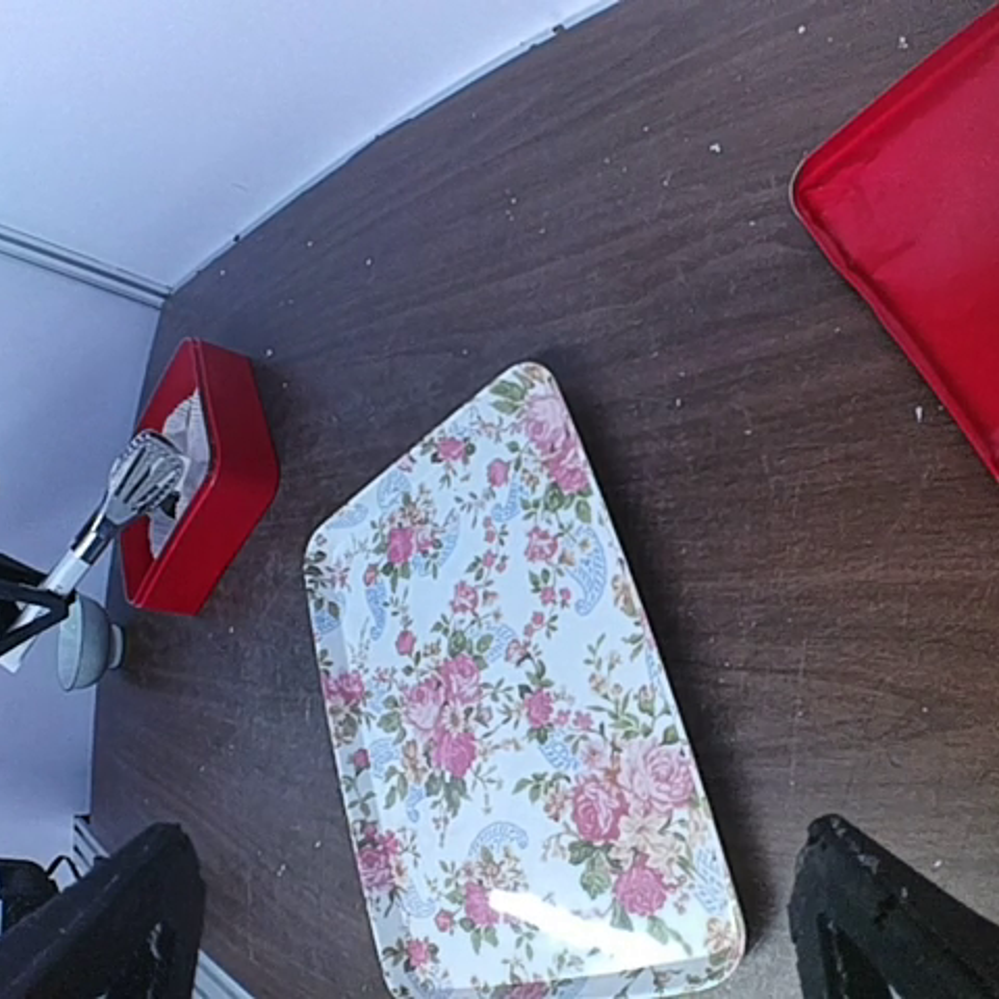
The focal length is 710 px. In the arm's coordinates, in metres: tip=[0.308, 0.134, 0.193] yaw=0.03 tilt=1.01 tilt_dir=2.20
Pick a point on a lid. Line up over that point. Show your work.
Lid: at (977, 202)
Spot straight below the gripper: (839, 775)
Offset right in the picture ≈ 0.105 m
Offset up in the picture ≈ 0.200 m
Picture right, in the arm's axes = (cos(yaw), sin(yaw)) = (cos(0.03), sin(0.03)) = (1.000, 0.030)
Picture up, in the arm's axes = (-sin(yaw), cos(yaw)) = (-0.030, 1.000)
Move = offset right × picture right + offset up × picture up = 0.105 × (1.000, 0.030) + 0.200 × (-0.030, 1.000) = (0.099, 0.203) m
Target = tip + move = (0.308, 0.134) + (0.099, 0.203) = (0.407, 0.337) m
Distance to move = √(0.099² + 0.203²) = 0.226 m
Lined up already (within 0.02 m)? 0.226 ≥ 0.02, so no
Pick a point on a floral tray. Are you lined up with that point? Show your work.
Floral tray: at (538, 843)
Spot straight below the gripper: (839, 775)
Offset right in the picture ≈ -0.139 m
Offset up in the picture ≈ -0.025 m
Picture right, in the arm's axes = (cos(yaw), sin(yaw)) = (cos(0.03), sin(0.03)) = (1.000, 0.030)
Picture up, in the arm's axes = (-sin(yaw), cos(yaw)) = (-0.030, 1.000)
Move = offset right × picture right + offset up × picture up = -0.139 × (1.000, 0.030) + (-0.025) × (-0.030, 1.000) = (-0.138, -0.029) m
Target = tip + move = (0.308, 0.134) + (-0.138, -0.029) = (0.170, 0.105) m
Distance to move = √((-0.138)² + (-0.029)²) = 0.141 m
Lined up (within 0.02 m)? 0.141 ≥ 0.02, so no
